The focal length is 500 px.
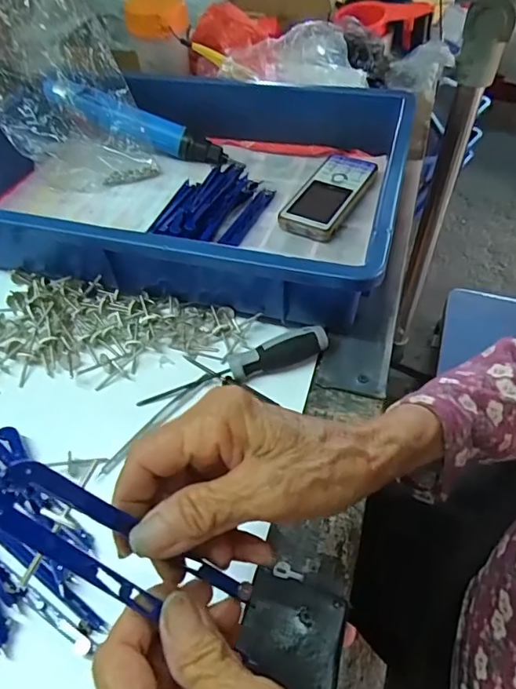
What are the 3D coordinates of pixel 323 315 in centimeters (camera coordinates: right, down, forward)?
(5.4, -2.4, 40.9)

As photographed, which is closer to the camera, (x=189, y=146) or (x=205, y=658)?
(x=205, y=658)

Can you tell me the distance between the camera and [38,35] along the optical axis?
500 mm

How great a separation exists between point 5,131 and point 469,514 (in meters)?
0.596

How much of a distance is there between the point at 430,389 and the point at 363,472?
75 mm

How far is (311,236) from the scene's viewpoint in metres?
0.469

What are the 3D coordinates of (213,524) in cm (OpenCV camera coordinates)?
(-1.7, 6.9, 19.1)

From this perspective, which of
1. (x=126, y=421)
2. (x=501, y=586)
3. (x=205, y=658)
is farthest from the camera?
(x=126, y=421)

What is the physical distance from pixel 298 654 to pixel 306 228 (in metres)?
0.345

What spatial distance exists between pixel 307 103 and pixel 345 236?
7.24 inches

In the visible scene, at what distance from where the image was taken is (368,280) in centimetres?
33.5

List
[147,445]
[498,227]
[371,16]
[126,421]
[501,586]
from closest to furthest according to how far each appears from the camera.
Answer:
[147,445] < [501,586] < [126,421] < [371,16] < [498,227]

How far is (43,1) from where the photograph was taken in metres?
0.485

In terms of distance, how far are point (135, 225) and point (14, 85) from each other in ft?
0.650

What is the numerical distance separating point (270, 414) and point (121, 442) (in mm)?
179

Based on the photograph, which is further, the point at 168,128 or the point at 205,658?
the point at 168,128

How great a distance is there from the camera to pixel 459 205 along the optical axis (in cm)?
170.3

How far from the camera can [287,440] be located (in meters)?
0.200

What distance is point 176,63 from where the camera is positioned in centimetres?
61.0

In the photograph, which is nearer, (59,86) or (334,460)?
(334,460)

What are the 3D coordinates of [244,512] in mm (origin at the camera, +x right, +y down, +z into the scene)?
(-5, 64, 189)

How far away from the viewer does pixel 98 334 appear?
40.7cm

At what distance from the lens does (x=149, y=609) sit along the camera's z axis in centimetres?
19.0
